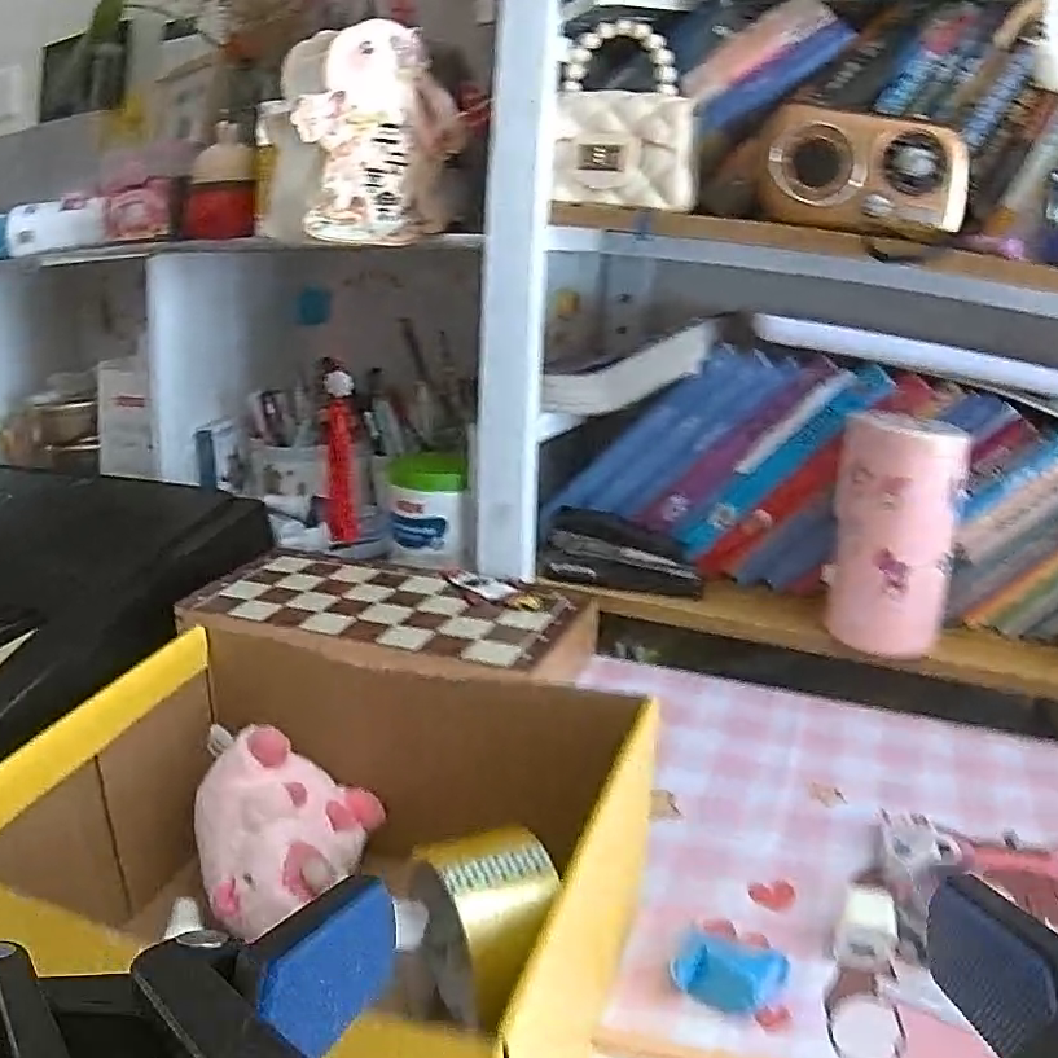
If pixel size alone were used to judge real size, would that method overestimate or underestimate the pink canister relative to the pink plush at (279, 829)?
underestimate

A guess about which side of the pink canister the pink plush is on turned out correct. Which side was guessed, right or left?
left

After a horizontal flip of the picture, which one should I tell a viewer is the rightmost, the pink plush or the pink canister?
the pink plush

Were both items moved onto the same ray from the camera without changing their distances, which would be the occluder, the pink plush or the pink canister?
the pink plush

